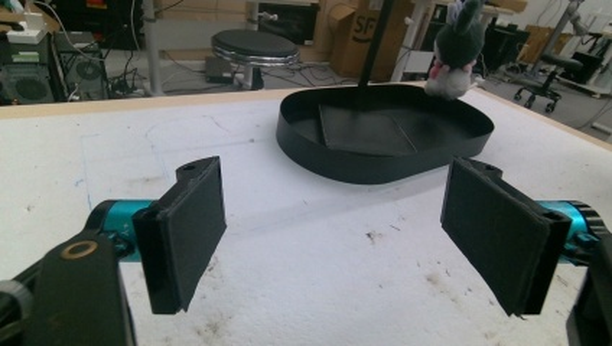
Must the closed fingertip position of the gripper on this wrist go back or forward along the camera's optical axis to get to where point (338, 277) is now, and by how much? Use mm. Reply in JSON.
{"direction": "forward", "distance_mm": 88}

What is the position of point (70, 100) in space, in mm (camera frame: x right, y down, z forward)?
(-970, -300, 1276)

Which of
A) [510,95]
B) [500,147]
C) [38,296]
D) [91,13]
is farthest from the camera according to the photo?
[510,95]

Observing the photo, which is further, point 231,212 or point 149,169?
point 149,169

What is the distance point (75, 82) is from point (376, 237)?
1.557 metres

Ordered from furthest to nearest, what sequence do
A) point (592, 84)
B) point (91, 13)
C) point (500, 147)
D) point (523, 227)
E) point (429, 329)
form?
1. point (592, 84)
2. point (91, 13)
3. point (500, 147)
4. point (429, 329)
5. point (523, 227)

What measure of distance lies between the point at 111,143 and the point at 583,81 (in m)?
4.773

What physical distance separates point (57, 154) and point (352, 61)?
2588mm

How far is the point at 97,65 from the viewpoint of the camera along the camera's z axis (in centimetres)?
131.6

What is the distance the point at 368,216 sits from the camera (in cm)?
25.6

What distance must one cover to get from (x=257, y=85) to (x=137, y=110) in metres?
0.884

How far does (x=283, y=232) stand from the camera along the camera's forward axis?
226 mm

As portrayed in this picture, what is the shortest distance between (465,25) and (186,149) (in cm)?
35.4

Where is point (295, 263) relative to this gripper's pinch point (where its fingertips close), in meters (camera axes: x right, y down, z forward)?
(-0.017, 0.052, 0.092)

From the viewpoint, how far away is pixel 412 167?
0.309 metres

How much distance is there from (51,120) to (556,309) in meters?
0.442

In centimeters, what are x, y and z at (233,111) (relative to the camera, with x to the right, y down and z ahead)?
(-8.6, -7.2, 36.8)

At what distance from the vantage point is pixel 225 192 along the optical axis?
0.252m

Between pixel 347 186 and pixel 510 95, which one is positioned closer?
pixel 347 186

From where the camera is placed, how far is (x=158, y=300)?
72 millimetres

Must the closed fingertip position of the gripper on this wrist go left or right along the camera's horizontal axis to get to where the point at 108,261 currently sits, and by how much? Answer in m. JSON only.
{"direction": "left", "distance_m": 0.046}

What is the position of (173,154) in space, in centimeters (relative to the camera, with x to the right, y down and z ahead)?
(-11.9, -1.6, 28.1)

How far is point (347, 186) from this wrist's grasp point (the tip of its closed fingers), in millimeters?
174

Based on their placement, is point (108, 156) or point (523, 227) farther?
point (108, 156)

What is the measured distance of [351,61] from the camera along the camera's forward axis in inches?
102.39

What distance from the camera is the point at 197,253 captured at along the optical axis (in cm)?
8.2

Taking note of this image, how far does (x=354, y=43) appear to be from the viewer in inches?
98.75
